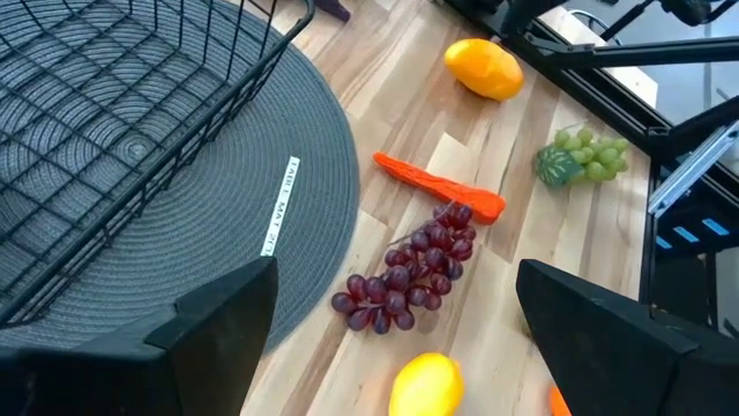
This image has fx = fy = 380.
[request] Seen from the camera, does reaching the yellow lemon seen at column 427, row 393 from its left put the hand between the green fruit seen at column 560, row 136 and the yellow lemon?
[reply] No
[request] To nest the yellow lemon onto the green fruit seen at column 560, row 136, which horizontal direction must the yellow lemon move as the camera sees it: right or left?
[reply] Right
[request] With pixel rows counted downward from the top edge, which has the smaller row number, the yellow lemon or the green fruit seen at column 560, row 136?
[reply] The green fruit
